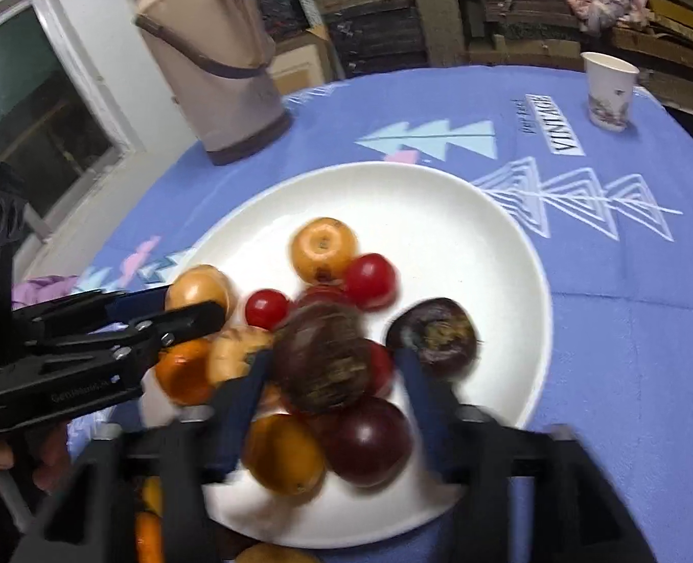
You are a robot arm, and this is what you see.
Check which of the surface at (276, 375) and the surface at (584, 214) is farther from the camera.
The surface at (584, 214)
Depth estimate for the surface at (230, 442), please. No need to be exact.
Around 7 cm
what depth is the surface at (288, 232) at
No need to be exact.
Around 25 cm
